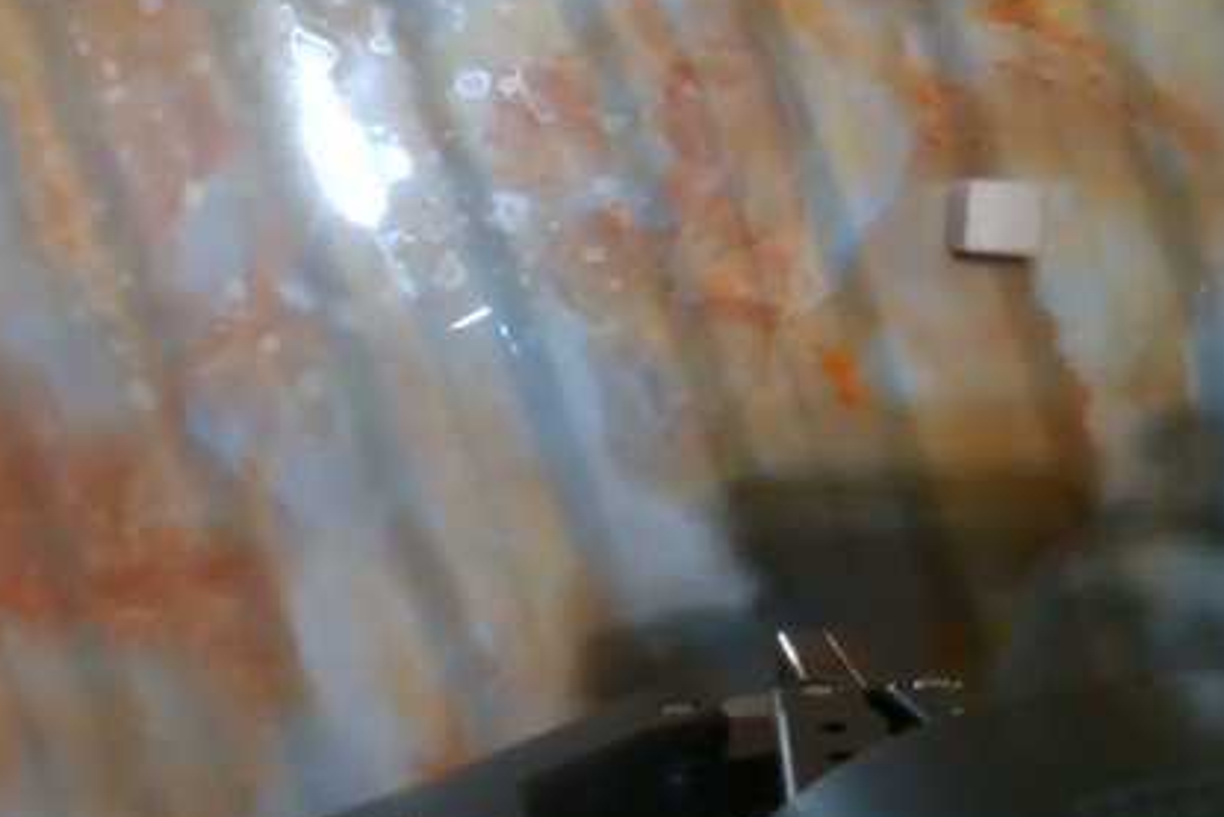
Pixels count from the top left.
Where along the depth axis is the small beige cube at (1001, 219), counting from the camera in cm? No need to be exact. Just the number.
35
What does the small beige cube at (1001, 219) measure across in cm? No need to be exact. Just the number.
2
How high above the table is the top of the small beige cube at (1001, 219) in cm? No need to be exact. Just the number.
2
